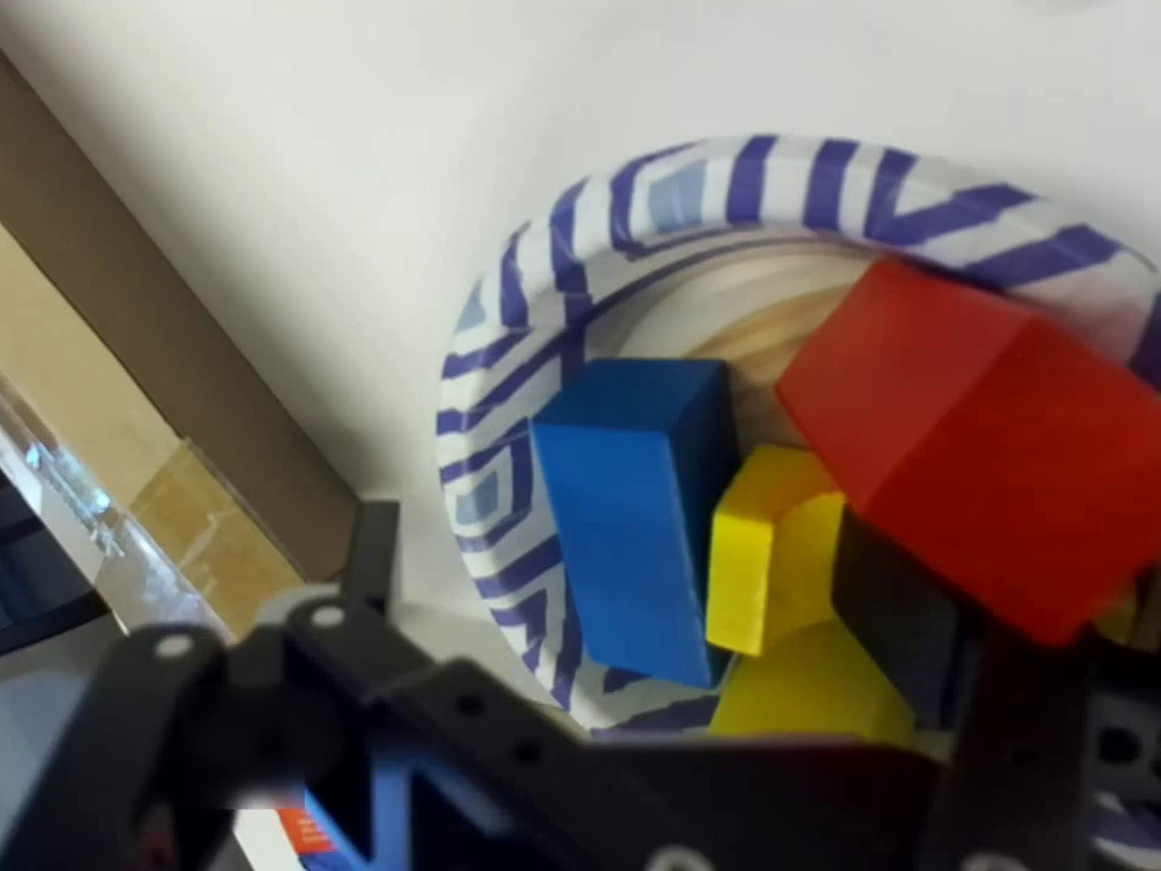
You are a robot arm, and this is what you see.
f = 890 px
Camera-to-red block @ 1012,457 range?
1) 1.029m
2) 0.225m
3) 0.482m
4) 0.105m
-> 4
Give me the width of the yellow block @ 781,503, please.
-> 0.022m.
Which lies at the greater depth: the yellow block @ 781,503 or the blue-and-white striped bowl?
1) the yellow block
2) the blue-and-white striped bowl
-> 1
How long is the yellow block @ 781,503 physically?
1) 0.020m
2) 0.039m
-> 2
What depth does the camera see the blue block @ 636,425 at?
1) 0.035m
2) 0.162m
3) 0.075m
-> 2
